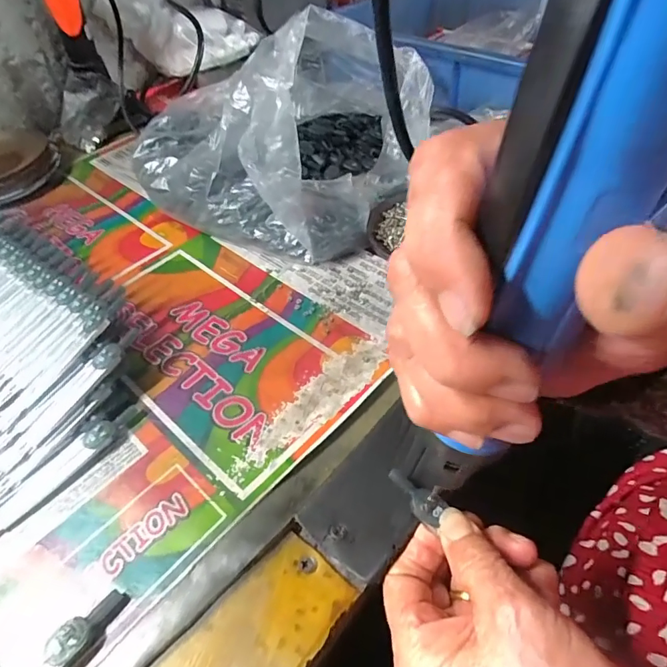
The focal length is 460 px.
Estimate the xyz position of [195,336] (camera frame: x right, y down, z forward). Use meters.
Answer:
(-0.100, 0.002, 0.336)

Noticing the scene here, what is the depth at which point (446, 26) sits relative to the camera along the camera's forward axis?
0.75 meters

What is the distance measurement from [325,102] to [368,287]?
246 millimetres

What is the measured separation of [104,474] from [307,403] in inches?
4.85

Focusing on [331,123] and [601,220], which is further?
[331,123]

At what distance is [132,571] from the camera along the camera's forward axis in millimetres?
228

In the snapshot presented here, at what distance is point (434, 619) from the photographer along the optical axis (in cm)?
19.1

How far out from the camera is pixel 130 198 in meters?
0.47

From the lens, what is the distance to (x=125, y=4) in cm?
52.8

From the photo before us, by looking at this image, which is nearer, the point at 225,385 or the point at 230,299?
the point at 225,385

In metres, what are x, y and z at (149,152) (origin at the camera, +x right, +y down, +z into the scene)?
(-0.180, -0.178, 0.449)

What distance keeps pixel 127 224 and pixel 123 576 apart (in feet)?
1.05

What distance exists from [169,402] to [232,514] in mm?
92

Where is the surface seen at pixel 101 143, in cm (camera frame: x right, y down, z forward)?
(-27.7, -22.7, 54.6)

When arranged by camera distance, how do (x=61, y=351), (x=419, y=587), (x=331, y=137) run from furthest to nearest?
(x=331, y=137), (x=61, y=351), (x=419, y=587)

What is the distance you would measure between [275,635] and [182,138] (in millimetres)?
430

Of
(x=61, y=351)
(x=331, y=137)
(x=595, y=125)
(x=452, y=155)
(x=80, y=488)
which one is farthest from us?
(x=331, y=137)

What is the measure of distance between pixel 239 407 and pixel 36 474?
0.12 m

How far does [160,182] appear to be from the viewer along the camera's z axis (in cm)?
41.5

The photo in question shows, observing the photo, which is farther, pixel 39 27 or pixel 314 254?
pixel 39 27

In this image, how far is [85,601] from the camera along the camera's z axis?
0.22m

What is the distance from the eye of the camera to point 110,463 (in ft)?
0.89

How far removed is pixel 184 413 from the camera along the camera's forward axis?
0.29m
